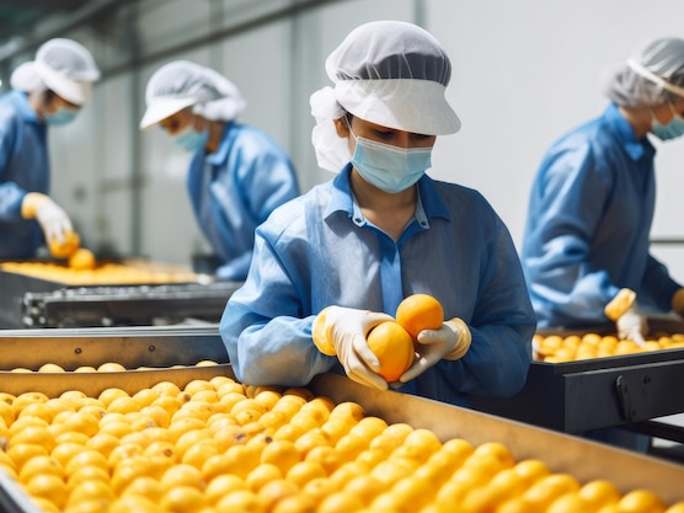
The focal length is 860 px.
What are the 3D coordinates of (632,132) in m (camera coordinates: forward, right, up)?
(3.45, 1.16, 0.50)

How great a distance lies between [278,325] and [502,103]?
3682 millimetres

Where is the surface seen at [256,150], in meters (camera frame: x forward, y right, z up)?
(4.55, -0.45, 0.56)

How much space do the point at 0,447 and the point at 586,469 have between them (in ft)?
3.41

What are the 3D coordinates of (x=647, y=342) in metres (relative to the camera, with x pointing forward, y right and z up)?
(3.14, 1.11, -0.31)

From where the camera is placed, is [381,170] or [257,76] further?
[257,76]

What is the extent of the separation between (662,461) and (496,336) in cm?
76

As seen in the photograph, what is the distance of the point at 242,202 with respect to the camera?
4682mm

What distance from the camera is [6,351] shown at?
232 centimetres

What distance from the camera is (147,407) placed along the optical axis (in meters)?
1.93

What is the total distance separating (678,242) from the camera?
4.49 m

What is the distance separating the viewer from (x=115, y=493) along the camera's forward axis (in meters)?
1.40

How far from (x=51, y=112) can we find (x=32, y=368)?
11.1 ft

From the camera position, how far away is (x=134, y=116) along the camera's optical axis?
33.7ft

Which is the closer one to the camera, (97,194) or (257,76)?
(257,76)

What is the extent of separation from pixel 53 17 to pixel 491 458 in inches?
449

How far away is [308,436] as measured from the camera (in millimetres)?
1648

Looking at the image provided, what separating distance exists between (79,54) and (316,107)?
12.1 feet

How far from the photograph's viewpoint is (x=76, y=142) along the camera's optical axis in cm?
1163

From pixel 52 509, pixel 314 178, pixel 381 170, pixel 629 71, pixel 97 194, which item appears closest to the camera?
pixel 52 509

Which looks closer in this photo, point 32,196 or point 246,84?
point 32,196

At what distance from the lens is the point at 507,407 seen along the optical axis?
242 centimetres

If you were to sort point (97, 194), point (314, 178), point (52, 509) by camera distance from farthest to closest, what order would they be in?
point (97, 194) > point (314, 178) > point (52, 509)
